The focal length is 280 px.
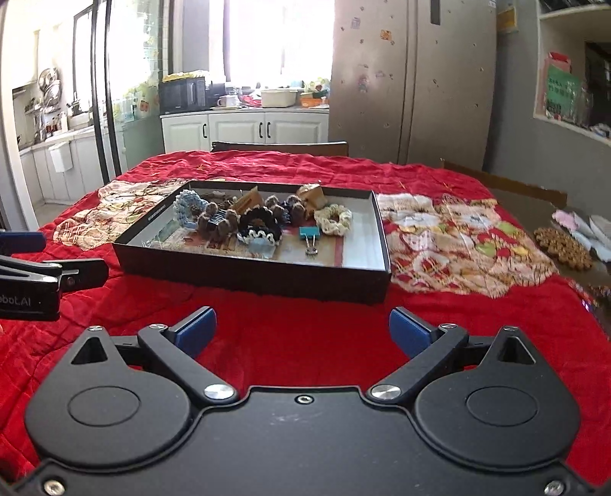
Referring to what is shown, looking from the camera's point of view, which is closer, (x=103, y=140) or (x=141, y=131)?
(x=103, y=140)

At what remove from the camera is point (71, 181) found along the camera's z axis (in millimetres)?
2233

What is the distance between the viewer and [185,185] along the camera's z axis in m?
0.461

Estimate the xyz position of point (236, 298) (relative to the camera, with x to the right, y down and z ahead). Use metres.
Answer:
(-0.070, 0.060, 0.283)

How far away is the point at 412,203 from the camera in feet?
1.595

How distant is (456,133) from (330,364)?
1534 millimetres

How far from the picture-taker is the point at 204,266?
0.927ft

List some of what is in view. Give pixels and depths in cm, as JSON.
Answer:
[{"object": "red quilt", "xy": [298, 336], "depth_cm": 24.3}, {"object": "black tray", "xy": [244, 273], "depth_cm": 27.9}, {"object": "teal binder clip", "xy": [310, 232], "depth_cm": 37.3}]

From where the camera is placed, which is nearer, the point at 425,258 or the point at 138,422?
the point at 138,422

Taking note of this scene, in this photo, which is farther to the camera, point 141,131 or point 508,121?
point 141,131

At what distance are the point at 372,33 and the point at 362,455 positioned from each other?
159.9cm

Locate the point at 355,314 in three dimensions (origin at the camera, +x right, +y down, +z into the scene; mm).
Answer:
(50, 72, 266)

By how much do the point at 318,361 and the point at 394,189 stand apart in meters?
0.423

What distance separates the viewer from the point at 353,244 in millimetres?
364

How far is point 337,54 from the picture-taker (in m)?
1.247

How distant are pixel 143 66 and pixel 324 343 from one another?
2.524 metres

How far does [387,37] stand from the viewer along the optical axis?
114.4cm

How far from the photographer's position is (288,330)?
0.249m
